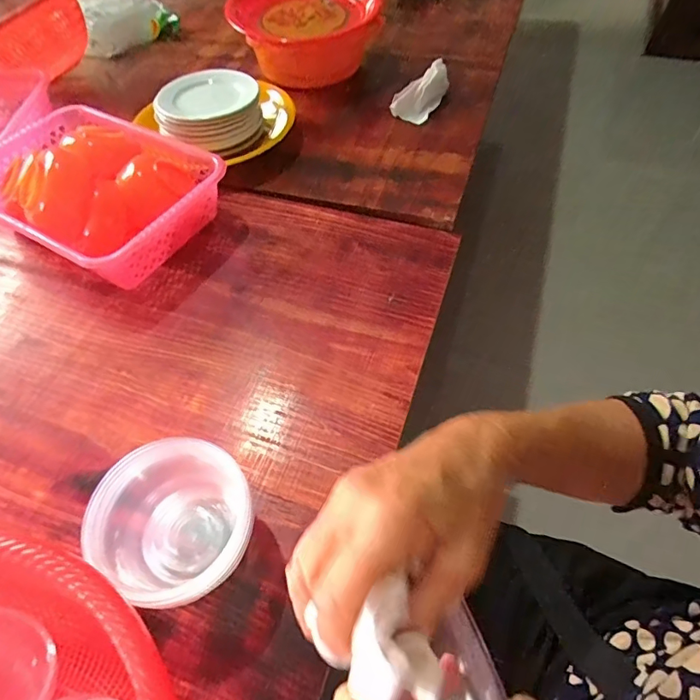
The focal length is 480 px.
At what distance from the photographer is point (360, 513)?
207 mm

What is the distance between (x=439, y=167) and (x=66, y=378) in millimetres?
539

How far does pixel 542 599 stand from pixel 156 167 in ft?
1.98

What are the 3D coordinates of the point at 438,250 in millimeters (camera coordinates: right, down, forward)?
(109, -123, 593)

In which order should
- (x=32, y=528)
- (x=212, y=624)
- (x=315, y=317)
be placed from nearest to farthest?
(x=212, y=624), (x=32, y=528), (x=315, y=317)

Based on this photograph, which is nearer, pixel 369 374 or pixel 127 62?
pixel 369 374

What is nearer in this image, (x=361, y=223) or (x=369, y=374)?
(x=369, y=374)

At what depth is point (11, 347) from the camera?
54.2 centimetres

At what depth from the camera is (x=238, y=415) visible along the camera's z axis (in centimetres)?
48.1

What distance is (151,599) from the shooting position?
0.32 metres

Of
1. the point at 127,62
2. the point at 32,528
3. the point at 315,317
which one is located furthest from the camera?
the point at 127,62

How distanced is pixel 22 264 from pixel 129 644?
53.9 cm

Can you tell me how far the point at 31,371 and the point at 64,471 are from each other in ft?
0.45

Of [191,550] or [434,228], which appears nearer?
[191,550]

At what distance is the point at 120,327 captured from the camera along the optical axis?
550 mm

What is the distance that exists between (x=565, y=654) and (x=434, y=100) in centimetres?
72.6

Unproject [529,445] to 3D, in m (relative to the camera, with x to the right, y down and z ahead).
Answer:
(0.089, 0.048, 0.240)

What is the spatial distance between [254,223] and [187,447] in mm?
354

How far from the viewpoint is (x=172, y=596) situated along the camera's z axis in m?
0.33

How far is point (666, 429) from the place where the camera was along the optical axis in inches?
11.39

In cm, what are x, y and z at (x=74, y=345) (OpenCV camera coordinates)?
(-30.9, -0.5, 54.1)

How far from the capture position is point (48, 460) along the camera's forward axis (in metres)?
0.46

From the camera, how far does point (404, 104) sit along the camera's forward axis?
0.73 metres
